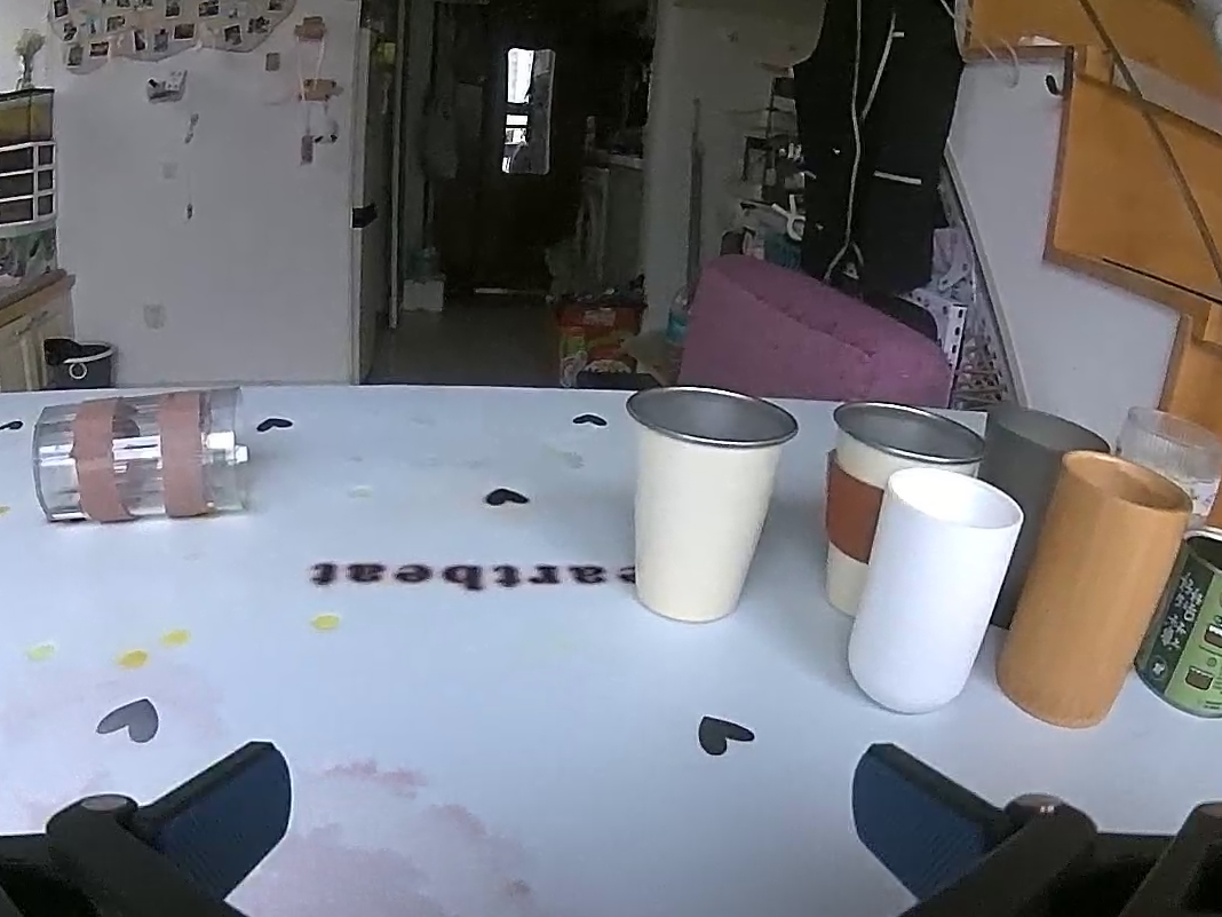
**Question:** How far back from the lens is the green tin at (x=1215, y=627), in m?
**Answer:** 0.349 metres

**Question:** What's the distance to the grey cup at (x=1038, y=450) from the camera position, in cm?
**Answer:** 38.9 centimetres

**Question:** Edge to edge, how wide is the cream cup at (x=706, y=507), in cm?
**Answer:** 6.6 centimetres

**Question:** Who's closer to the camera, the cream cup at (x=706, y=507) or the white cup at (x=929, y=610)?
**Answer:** the white cup

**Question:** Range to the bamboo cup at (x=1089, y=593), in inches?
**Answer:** 13.0 inches

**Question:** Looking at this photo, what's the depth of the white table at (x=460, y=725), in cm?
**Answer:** 34.9 centimetres

